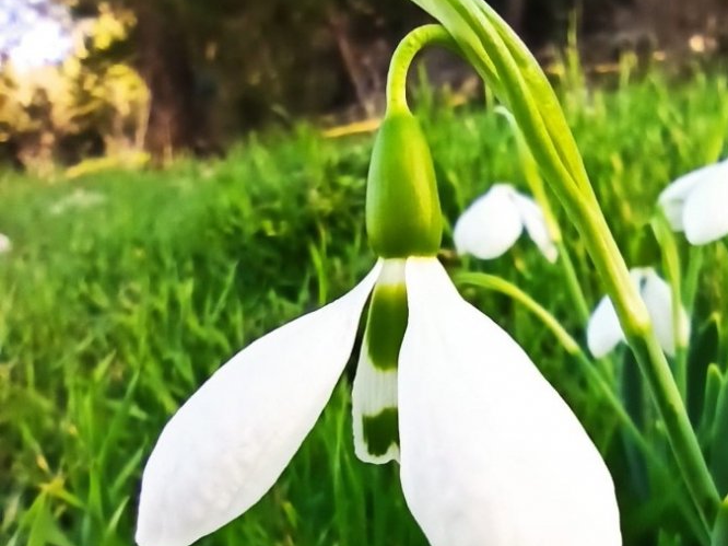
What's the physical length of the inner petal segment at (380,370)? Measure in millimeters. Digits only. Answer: 12
